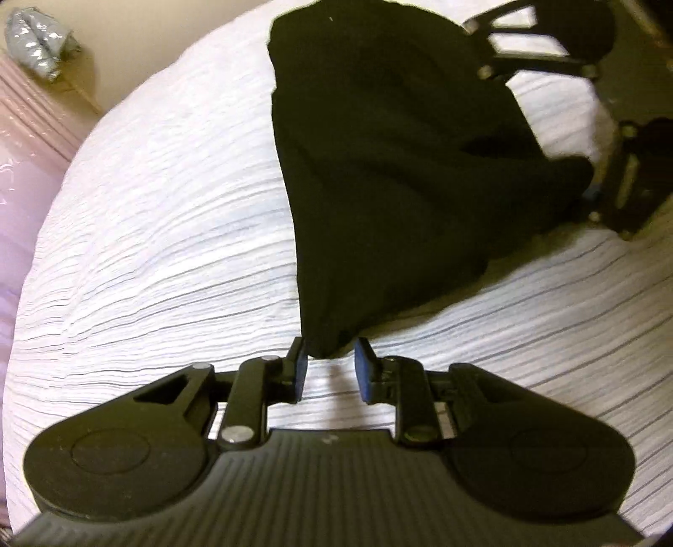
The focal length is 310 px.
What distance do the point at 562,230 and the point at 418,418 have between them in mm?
159

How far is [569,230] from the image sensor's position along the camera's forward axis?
154 mm

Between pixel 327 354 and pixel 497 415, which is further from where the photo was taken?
pixel 327 354

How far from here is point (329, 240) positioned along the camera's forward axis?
18.5 cm

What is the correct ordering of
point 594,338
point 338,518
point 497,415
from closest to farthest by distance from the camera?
point 338,518
point 497,415
point 594,338

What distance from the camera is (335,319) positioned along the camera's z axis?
0.172 meters

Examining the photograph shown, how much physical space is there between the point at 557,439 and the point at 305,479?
56 mm

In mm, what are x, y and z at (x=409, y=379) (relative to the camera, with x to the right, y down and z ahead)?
(21, 29, 91)

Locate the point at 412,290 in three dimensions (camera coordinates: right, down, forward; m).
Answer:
(0.039, 0.003, 0.167)

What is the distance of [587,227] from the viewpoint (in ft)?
0.493

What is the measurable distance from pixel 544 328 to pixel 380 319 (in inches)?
3.69

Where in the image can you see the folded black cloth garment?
[379,168]

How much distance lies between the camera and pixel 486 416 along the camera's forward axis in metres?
0.064

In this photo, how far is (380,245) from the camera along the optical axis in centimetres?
17.7

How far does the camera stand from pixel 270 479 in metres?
0.051

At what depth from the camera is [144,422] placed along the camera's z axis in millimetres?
60

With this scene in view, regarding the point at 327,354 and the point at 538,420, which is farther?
the point at 327,354
